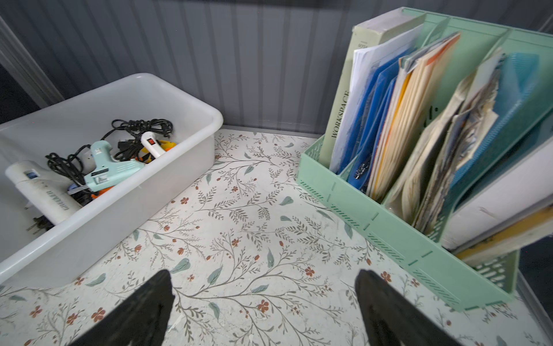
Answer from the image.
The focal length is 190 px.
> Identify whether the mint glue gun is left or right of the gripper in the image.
Left.
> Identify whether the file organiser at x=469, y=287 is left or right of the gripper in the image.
Right.
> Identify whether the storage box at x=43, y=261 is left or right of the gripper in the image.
Left.
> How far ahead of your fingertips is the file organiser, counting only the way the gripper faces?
About 110 millimeters.
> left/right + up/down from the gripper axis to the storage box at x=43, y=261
292 millimeters to the left and 123 millimeters down.
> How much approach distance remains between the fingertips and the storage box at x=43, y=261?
About 109 millimeters.
